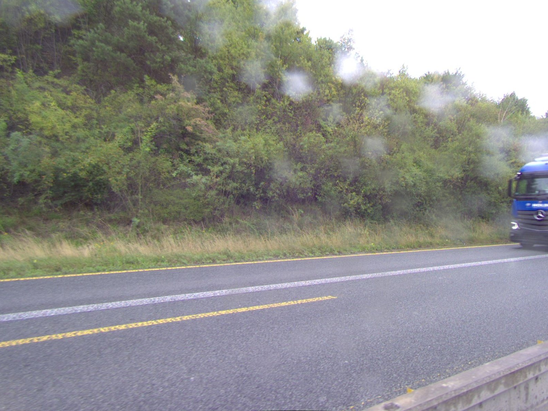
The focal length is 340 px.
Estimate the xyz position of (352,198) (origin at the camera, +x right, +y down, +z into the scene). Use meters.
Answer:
(3.65, -0.32, 15.35)

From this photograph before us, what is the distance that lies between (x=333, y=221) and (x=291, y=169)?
9.85ft

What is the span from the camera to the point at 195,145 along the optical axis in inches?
535

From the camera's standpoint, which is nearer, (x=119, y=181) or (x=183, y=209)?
(x=119, y=181)

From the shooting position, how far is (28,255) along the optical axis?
25.9 feet

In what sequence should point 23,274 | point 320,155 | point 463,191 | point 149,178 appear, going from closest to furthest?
point 23,274 < point 149,178 < point 320,155 < point 463,191

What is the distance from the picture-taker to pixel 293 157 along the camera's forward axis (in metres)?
17.0

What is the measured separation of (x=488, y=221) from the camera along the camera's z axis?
21148mm

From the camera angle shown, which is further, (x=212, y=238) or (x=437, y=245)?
(x=437, y=245)

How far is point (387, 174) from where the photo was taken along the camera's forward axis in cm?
1658

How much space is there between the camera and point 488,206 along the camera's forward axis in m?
21.4

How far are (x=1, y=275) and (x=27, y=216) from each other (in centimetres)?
418

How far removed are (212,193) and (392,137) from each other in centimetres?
1213

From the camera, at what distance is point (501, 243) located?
45.3 ft

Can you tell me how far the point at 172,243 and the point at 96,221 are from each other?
308 centimetres

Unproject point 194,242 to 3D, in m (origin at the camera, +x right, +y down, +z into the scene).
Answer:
(-2.42, 1.09, 10.54)

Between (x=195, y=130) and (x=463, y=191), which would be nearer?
(x=195, y=130)

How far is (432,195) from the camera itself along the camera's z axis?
59.8ft

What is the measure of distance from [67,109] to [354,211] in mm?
12440

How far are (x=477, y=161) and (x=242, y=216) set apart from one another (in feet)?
50.2

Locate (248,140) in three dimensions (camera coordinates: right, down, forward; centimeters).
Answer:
(-95, -243, 1317)

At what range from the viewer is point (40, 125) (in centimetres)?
989

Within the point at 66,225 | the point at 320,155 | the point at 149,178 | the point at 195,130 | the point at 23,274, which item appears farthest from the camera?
the point at 320,155
